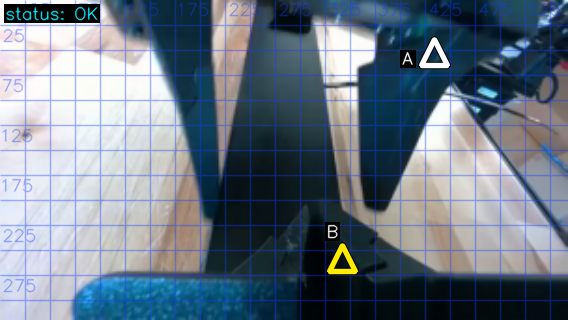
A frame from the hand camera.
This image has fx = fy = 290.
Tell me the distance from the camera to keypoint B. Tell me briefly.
Depth: 72 mm.
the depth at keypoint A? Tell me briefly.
Estimated at 102 mm.
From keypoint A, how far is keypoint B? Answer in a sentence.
It's about 80 mm.
